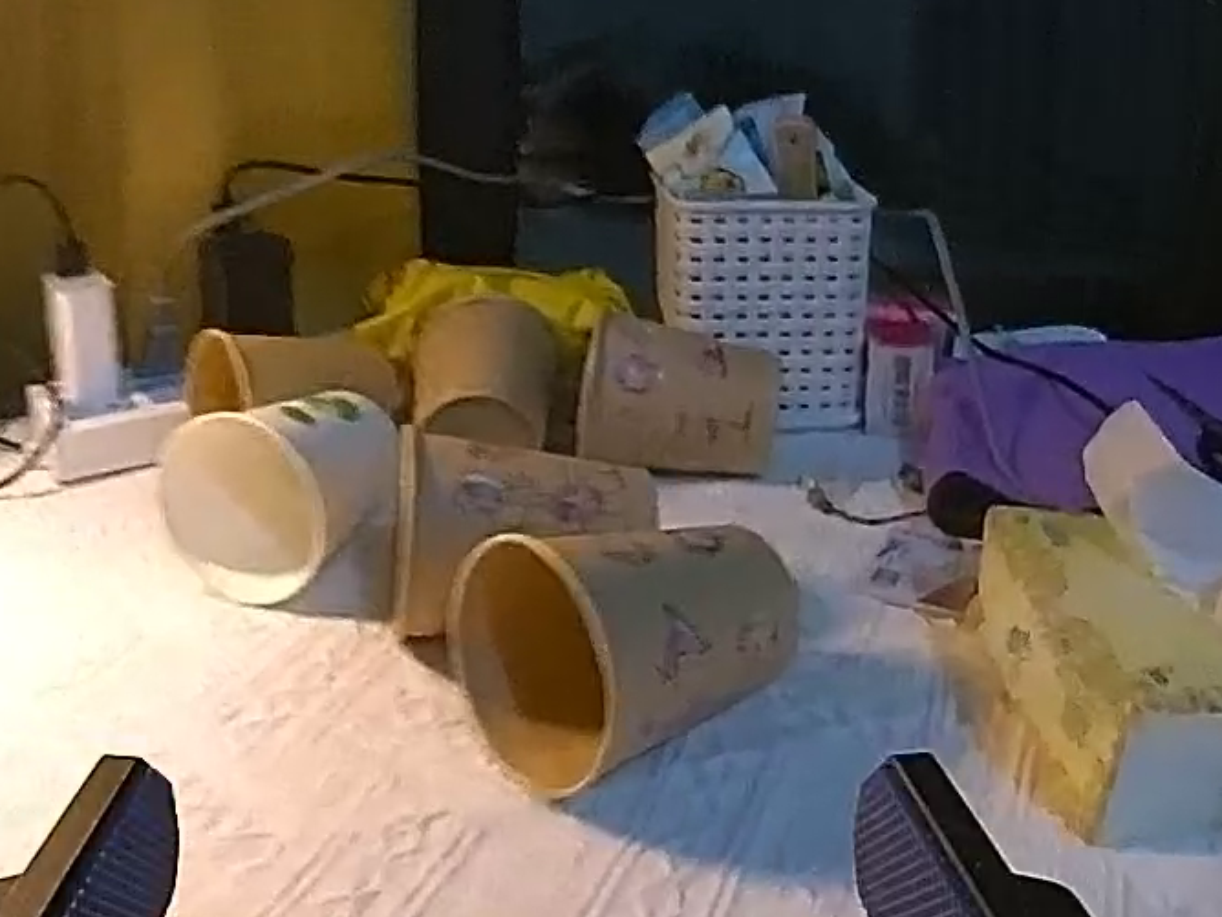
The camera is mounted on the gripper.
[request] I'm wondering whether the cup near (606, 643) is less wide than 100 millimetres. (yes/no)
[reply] yes
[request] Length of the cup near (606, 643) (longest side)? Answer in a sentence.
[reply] The length of the cup near (606, 643) is about 98 millimetres.
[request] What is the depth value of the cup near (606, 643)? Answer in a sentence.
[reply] The range from the camera to the cup near (606, 643) is 272 millimetres.
